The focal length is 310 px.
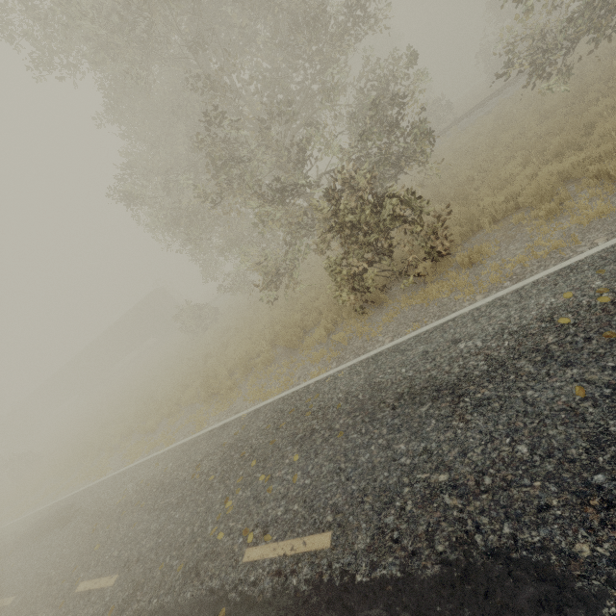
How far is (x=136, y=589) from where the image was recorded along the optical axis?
5.33 m

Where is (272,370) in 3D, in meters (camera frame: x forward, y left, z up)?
(9.84, 1.12, -1.98)

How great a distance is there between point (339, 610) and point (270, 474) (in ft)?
8.33

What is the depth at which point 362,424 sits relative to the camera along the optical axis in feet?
16.6

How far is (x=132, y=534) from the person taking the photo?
685cm

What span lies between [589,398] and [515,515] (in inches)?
57.7

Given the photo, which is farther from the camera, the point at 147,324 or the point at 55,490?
the point at 147,324

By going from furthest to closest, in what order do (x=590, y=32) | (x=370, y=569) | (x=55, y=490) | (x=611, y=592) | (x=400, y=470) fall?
(x=55, y=490), (x=590, y=32), (x=400, y=470), (x=370, y=569), (x=611, y=592)

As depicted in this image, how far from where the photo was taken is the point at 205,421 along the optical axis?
10102mm

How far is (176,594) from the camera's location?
15.3ft

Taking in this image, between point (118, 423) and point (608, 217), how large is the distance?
21.1 metres

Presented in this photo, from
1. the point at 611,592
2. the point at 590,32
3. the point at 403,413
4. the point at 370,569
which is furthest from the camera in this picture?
the point at 590,32

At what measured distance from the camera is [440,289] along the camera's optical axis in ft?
24.0

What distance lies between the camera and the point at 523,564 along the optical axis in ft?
8.42

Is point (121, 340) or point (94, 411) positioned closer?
point (94, 411)

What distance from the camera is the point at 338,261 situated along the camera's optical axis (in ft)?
25.2

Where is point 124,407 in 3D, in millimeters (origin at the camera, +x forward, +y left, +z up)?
(20422, 12157, -6605)

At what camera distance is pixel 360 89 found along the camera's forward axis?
13484 millimetres

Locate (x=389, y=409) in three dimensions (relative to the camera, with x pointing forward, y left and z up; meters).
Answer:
(4.95, -1.31, -1.63)

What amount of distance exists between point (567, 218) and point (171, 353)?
85.3 feet

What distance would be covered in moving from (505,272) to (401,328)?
2357mm
